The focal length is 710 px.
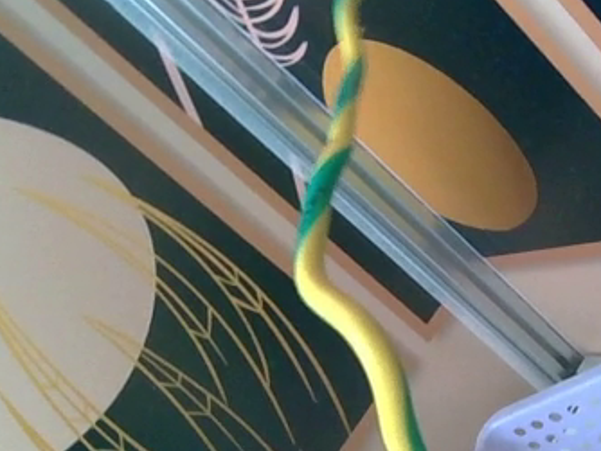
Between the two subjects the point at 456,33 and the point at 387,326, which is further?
the point at 387,326

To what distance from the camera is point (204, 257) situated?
21.38 inches

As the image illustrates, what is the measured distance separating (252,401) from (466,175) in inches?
9.14

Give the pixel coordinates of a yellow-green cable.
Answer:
(339,304)

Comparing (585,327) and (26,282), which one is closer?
(26,282)

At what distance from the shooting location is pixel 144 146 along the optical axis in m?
0.539

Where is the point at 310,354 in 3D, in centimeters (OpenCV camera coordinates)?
(0.8, 10.2, 55.8)

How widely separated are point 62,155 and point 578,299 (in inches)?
15.33

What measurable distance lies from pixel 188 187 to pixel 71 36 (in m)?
0.130

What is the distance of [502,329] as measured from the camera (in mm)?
590

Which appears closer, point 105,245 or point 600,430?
point 600,430

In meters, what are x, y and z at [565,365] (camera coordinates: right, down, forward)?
(0.235, 0.124, 0.599)

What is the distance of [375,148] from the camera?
0.546m

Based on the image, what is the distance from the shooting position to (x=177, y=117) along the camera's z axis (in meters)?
0.548

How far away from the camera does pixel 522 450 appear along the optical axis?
0.447 metres

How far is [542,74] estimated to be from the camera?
36.1 centimetres

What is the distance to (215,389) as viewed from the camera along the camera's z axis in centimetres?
53.2

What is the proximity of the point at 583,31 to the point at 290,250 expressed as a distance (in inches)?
11.83
